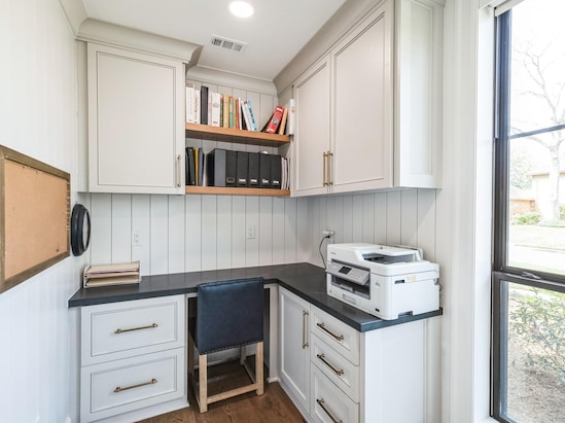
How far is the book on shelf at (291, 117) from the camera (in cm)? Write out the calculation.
Endpoints: (291, 98), (290, 135)
Actual size ≈ 30.8 cm
Size in pixels = √((291 − 290)² + (135 − 98)²) = 37 px
Focal length ≈ 310 px
Depth = focal length × actual size ÷ size in pixels = 310 × 30.8 ÷ 37 = 258.1 cm
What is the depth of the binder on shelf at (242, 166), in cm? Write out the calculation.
Endpoints: (242, 151), (242, 186)
Actual size ≈ 28.0 cm
Size in pixels = 186 − 151 = 35 px
Depth = focal length × actual size ÷ size in pixels = 310 × 28.0 ÷ 35 = 248.0 cm
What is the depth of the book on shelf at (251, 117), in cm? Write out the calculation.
Endpoints: (246, 100), (254, 131)
Actual size ≈ 26.4 cm
Size in pixels = √((254 − 246)² + (131 − 100)²) = 32 px
Depth = focal length × actual size ÷ size in pixels = 310 × 26.4 ÷ 32 = 255.8 cm
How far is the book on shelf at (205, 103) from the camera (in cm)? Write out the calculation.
Endpoints: (204, 85), (204, 124)
Actual size ≈ 29.1 cm
Size in pixels = 124 − 85 = 39 px
Depth = focal length × actual size ÷ size in pixels = 310 × 29.1 ÷ 39 = 231.3 cm
